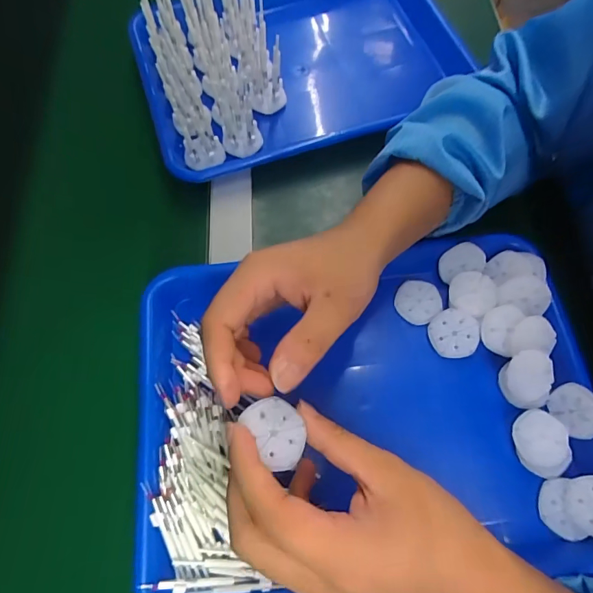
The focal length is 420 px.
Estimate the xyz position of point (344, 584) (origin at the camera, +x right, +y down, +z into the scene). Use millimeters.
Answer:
(22, 132, 192)

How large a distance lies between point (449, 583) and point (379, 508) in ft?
0.166

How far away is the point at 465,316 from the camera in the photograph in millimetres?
338

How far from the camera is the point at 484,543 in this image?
8.54 inches

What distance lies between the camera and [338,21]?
0.502 metres

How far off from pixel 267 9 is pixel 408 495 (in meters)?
0.523

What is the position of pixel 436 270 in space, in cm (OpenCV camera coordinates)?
(12.0, -2.3, 35.8)

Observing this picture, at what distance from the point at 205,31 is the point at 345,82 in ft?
0.512

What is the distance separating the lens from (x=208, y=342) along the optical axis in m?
0.234

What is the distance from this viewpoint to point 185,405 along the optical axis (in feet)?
1.029

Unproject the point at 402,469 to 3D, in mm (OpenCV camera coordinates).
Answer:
(58, 94, 228)

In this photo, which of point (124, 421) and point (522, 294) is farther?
point (124, 421)

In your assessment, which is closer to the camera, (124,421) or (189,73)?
(189,73)

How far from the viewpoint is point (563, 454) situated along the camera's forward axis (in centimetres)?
30.0

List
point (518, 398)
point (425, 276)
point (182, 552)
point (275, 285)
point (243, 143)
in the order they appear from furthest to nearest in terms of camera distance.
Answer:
point (243, 143) → point (425, 276) → point (518, 398) → point (182, 552) → point (275, 285)

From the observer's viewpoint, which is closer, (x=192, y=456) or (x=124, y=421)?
(x=192, y=456)

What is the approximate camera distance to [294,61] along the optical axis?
0.473 meters

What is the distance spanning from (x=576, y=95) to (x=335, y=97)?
23.5 cm

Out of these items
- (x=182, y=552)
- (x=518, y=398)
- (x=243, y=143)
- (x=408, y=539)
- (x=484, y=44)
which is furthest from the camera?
(x=484, y=44)

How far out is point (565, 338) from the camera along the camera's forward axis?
1.041 feet

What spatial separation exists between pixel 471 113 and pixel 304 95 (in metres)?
0.198

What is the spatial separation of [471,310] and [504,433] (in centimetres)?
10.0

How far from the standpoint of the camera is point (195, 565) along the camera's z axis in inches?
10.88
